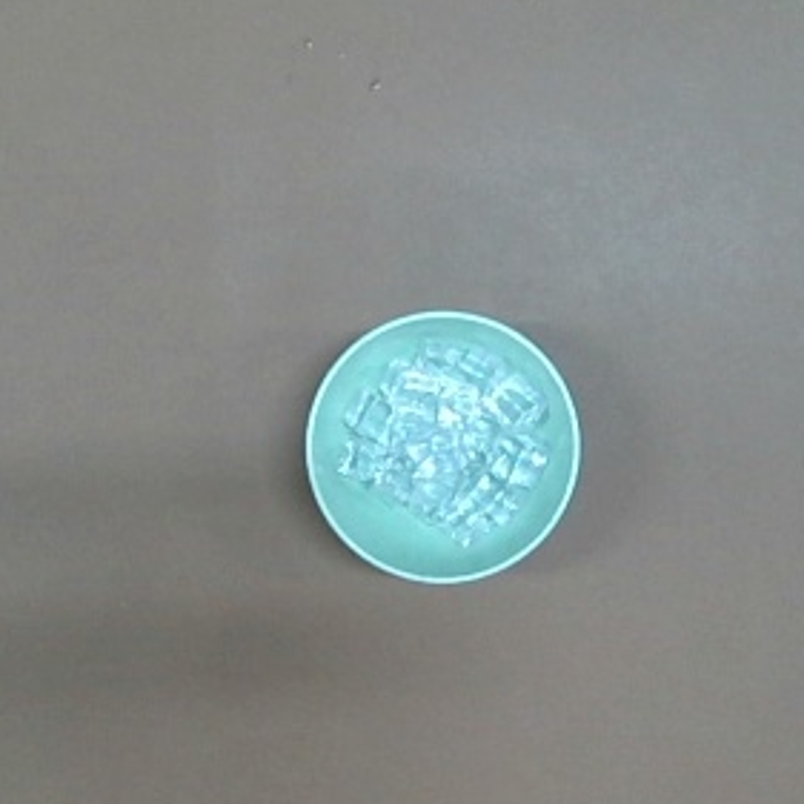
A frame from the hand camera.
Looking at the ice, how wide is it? 0.096 m.
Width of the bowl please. 0.137 m.
